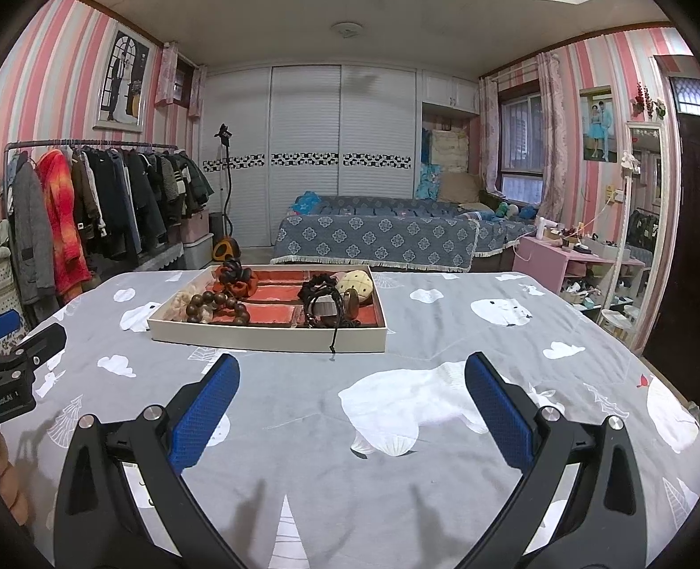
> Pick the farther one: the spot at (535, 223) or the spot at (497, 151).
the spot at (497, 151)
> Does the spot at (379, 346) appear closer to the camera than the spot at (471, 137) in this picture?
yes
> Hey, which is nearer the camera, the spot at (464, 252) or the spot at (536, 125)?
the spot at (464, 252)
